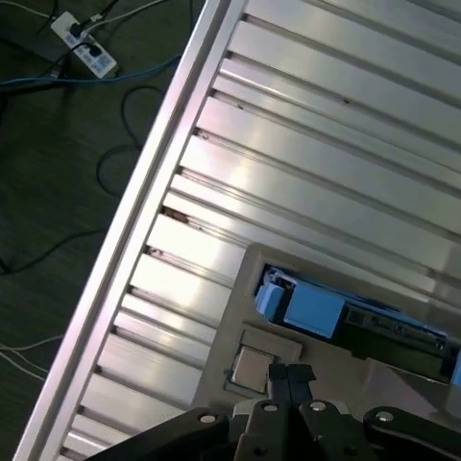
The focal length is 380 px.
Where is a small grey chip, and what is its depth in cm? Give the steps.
Position in the image: (251, 363)
Opposite edges: (246, 387), (258, 350)
Apparent size = √((258 - 246)² + (387 - 350)²) = 39 px
True size ≈ 3.3 cm
Depth = focal length · true size / apparent size = 380 · 3.3 / 39 = 32.2 cm
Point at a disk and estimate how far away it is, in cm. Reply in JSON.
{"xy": [371, 329], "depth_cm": 19.9}
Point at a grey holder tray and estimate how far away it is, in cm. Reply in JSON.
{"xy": [390, 377], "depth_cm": 34.3}
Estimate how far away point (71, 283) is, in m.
1.178
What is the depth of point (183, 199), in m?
0.358
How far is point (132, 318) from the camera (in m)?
0.352
